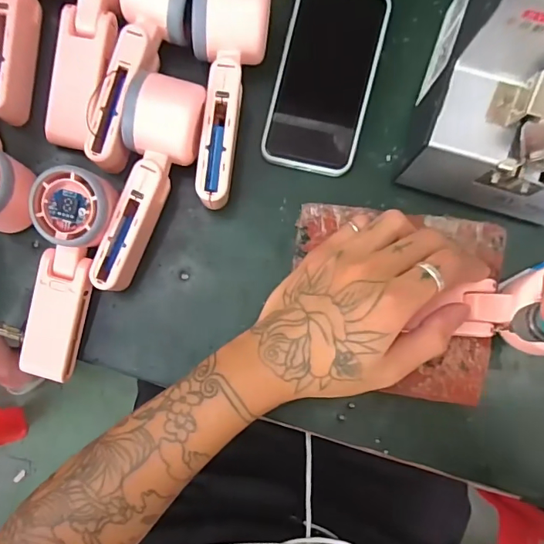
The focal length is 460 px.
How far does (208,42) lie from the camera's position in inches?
14.61

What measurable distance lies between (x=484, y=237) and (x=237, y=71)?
0.216 meters

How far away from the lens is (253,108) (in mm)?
402

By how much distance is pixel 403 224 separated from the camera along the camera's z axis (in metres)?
0.318

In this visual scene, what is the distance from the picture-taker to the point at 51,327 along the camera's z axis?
0.353 m

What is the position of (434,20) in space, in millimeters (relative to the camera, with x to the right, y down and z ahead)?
(124, -194, 416)

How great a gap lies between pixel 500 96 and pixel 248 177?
0.592 ft

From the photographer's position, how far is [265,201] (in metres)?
0.397

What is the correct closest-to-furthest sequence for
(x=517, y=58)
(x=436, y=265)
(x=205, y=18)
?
(x=436, y=265) < (x=517, y=58) < (x=205, y=18)

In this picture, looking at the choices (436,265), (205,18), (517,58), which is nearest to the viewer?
(436,265)

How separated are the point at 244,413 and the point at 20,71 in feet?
1.070

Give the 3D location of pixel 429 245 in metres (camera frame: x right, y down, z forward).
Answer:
(0.095, -0.013, 0.305)

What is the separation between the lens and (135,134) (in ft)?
1.166

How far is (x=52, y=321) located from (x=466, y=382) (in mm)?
318

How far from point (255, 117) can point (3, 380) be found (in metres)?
0.846

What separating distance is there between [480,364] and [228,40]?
0.985 ft

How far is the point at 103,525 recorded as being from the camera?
0.286m

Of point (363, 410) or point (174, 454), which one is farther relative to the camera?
point (363, 410)

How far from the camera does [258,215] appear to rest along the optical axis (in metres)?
0.395

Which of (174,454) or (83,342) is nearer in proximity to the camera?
(174,454)

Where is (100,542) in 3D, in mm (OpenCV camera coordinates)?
(-118, 186, 285)

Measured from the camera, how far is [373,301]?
28.5cm

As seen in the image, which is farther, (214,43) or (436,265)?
(214,43)
